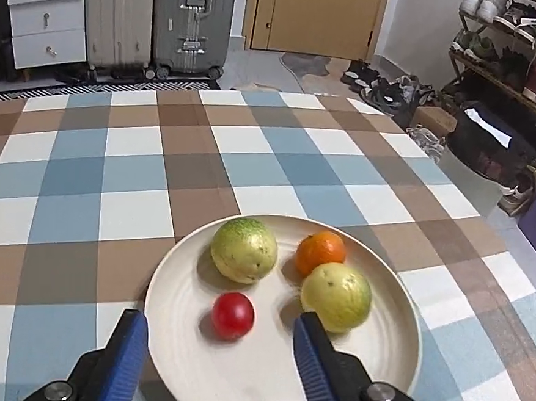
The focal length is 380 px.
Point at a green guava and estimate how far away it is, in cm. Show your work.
Position in the image: (244, 250)
Edge pixels: (220, 226), (267, 274)
Apparent size = sqrt((267 - 220)^2 + (274 - 226)^2) = 67 px
Real size: about 4.9 cm
Distance from the camera = focal length * real size / apparent size = 380 * 4.9 / 67 = 27.8 cm
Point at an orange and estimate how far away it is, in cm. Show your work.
Position in the image: (320, 253)
Edge pixels: (292, 262), (343, 241)
Apparent size = sqrt((343 - 292)^2 + (262 - 241)^2) = 55 px
Real size: about 4.4 cm
Distance from the camera = focal length * real size / apparent size = 380 * 4.4 / 55 = 30.4 cm
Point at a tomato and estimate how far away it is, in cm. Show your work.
Position in the image: (232, 316)
Edge pixels: (227, 293), (238, 340)
Apparent size = sqrt((238 - 227)^2 + (340 - 293)^2) = 48 px
Real size: about 3.2 cm
Distance from the camera = focal length * real size / apparent size = 380 * 3.2 / 48 = 25.3 cm
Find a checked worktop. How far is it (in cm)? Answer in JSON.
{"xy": [85, 218], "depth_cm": 33.0}
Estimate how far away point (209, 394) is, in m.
0.22
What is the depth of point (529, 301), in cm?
30.9
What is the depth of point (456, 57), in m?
1.40
